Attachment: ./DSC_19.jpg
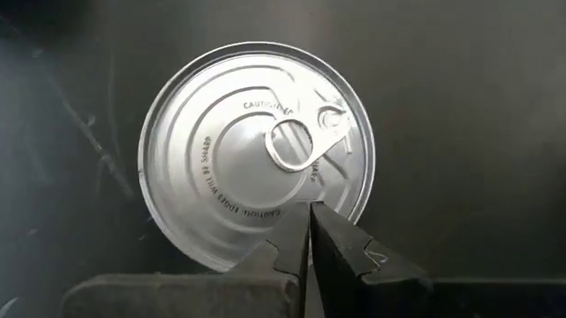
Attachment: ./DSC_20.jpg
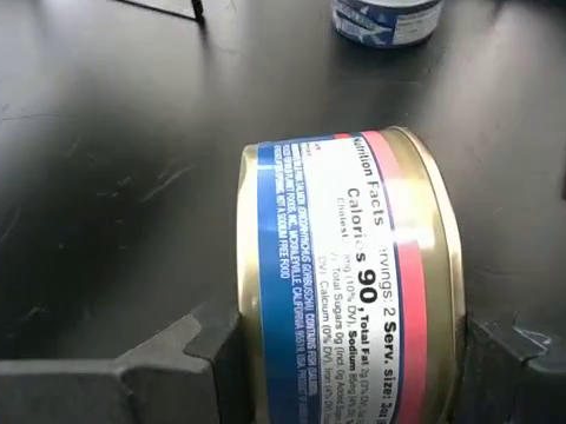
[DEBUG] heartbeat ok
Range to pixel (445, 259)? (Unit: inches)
Somewhere near 2.8 inches.

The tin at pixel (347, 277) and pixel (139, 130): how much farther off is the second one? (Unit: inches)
Close to 6.8 inches.

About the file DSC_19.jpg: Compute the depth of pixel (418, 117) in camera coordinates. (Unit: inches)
Roughly 5.8 inches.

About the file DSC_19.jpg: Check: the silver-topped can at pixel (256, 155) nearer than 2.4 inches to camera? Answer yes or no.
No.

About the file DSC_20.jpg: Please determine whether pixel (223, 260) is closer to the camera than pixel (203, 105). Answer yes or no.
Yes.

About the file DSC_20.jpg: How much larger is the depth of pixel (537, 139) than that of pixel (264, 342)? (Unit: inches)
Around 5.7 inches, I think.

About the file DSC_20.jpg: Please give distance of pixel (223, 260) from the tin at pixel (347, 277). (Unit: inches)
It comes to 4.9 inches.

